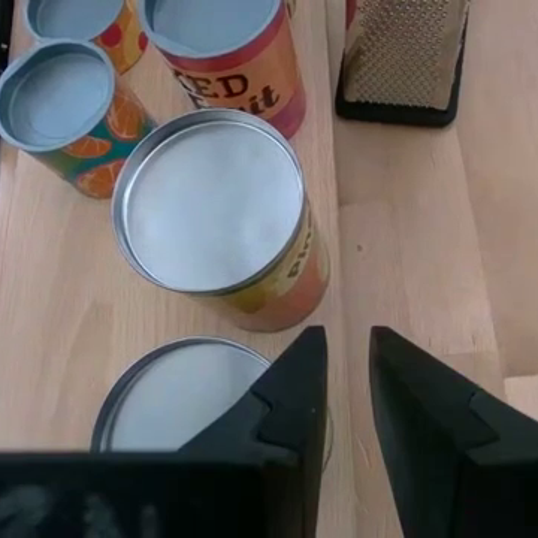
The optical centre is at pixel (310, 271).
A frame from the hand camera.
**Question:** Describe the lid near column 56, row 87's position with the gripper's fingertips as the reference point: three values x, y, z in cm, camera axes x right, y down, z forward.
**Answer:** (-13.9, -11.0, 13.4)

